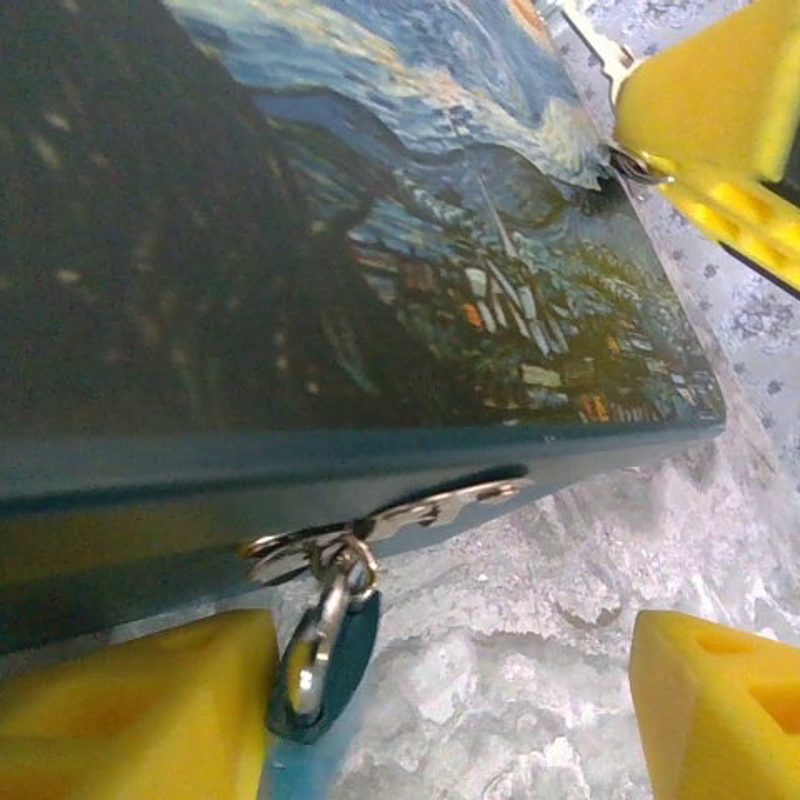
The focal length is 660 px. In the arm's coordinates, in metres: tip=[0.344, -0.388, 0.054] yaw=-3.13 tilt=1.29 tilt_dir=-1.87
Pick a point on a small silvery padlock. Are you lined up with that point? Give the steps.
Small silvery padlock: pixel (315, 647)
Where the gripper would land, going straight down: (283, 702)
Offset right in the picture ≈ -0.022 m (measured in the arm's xy plane; from this camera angle, the point appears right of the landing spot)
Offset up in the picture ≈ -0.006 m (measured in the arm's xy plane; from this camera angle, the point appears above the landing spot)
Picture right, in the arm's axes = (cos(yaw), sin(yaw)) = (cos(-3.13), sin(-3.13)) = (-1.000, -0.012)
Picture up, in the arm's axes = (-sin(yaw), cos(yaw)) = (0.012, -1.000)
Move = offset right × picture right + offset up × picture up = -0.022 × (-1.000, -0.012) + (-0.006) × (0.012, -1.000) = (0.022, 0.006) m
Goal = tip + move = (0.344, -0.388) + (0.022, 0.006) = (0.366, -0.382) m
Distance to move = √(0.022² + 0.006²) = 0.023 m
Lined up (within 0.02 m)? 0.023 ≥ 0.02, so no
